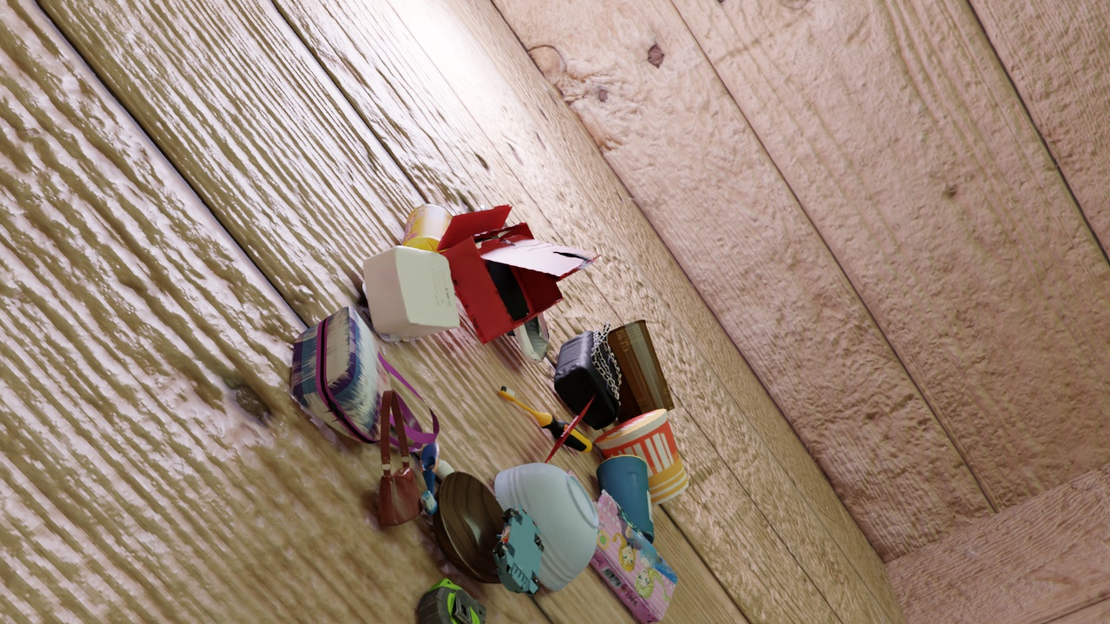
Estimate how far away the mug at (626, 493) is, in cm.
115.4
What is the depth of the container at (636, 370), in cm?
143.8
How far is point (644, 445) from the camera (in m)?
1.206
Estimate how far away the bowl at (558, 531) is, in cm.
91.2
